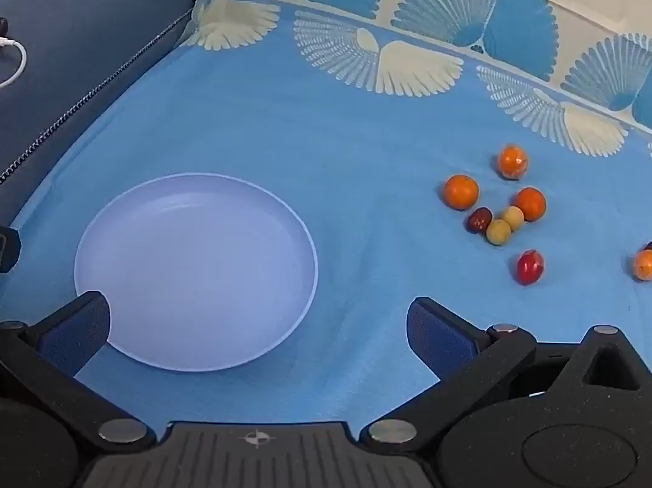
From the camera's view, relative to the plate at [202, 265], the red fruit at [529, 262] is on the right.
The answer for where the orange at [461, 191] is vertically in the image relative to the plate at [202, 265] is up.
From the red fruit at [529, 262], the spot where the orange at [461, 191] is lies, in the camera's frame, 46 mm to the left, 67 mm up and 66 mm forward.
